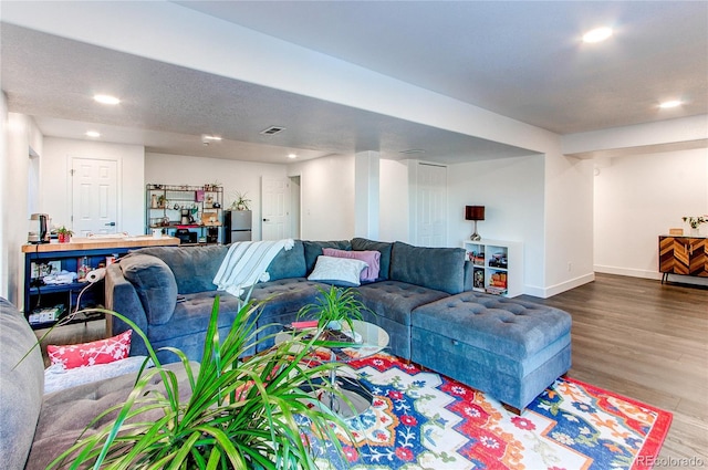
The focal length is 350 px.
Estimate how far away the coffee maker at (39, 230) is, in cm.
382.6
